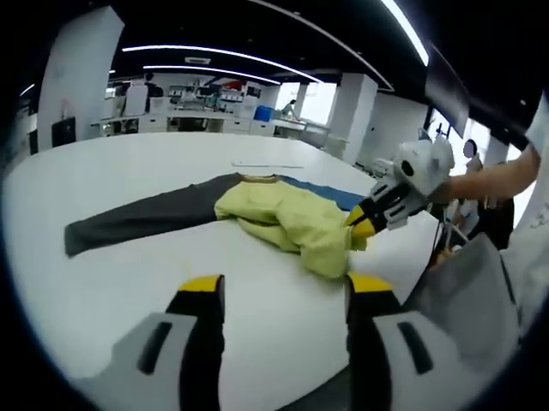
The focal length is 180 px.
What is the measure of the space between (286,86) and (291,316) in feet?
24.96

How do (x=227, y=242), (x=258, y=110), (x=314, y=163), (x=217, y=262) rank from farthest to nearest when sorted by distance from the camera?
(x=258, y=110)
(x=314, y=163)
(x=227, y=242)
(x=217, y=262)

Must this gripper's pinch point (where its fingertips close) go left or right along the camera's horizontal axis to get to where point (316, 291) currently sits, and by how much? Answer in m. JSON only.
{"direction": "right", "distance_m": 0.050}

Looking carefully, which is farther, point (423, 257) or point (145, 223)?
point (423, 257)

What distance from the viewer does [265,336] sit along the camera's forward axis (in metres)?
0.15

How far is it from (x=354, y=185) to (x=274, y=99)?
704.8 centimetres

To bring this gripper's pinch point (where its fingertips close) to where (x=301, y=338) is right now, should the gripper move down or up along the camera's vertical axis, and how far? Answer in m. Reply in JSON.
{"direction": "down", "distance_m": 0.106}

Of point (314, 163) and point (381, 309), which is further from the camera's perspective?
point (314, 163)

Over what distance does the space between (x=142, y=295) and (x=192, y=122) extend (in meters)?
3.43

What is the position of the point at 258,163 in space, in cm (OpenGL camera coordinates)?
(-8.7, 13.3, -65.1)

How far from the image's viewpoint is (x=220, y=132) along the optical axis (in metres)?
2.33

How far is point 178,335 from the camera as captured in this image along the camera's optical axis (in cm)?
4.8

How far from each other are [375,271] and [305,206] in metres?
0.18

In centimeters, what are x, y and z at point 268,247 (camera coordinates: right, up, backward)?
(-2.2, -7.6, -28.8)

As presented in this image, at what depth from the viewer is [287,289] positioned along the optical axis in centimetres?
22.1

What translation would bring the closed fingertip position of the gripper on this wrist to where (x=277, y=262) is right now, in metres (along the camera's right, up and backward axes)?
(-0.005, -0.044, -0.138)

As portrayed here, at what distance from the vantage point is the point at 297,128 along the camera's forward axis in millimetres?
3155

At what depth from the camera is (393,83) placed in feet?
11.65

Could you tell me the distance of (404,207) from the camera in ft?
0.72

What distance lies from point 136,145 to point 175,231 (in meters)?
0.64

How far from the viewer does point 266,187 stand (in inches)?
18.62

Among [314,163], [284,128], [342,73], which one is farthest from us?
[342,73]

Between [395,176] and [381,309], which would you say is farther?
[395,176]

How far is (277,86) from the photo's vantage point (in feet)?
20.61

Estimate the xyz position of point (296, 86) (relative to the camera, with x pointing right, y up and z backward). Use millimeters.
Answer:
(533, 4311, -5892)

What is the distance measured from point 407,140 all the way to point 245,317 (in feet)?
18.09

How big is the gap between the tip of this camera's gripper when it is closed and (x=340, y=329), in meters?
0.14
